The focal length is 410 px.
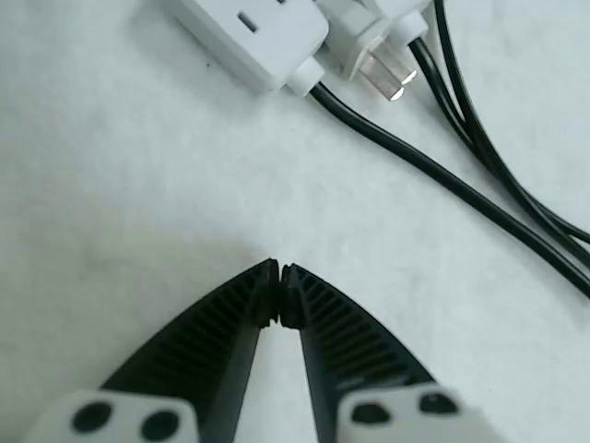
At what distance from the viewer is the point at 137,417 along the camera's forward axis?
2.80 inches

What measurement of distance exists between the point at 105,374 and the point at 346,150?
4.27 inches

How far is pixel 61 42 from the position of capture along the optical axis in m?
0.14

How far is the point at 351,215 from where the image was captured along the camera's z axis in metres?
0.15

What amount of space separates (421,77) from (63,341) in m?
0.15

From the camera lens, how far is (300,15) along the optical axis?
136 millimetres

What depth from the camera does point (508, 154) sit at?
6.34 inches

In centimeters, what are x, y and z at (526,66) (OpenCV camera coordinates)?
(8.9, -6.1, 16.5)

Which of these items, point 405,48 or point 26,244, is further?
point 405,48

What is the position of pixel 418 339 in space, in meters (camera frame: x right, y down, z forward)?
(0.042, 0.042, 0.150)

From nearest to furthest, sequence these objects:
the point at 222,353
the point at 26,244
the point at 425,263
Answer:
the point at 222,353
the point at 26,244
the point at 425,263

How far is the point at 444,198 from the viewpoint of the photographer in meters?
0.15

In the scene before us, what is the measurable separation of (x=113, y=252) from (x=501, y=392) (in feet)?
0.48

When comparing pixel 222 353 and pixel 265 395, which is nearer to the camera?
pixel 222 353

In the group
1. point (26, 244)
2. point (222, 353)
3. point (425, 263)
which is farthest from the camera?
point (425, 263)

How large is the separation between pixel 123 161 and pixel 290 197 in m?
0.06

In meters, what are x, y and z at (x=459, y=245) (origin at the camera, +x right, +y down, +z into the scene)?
(0.059, 0.009, 0.155)

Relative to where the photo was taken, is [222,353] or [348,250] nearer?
[222,353]

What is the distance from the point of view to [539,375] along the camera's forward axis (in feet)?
0.52

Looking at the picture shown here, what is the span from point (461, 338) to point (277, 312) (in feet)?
0.24

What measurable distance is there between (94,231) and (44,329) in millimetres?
33

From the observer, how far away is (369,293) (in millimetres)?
148

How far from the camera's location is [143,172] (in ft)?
0.45
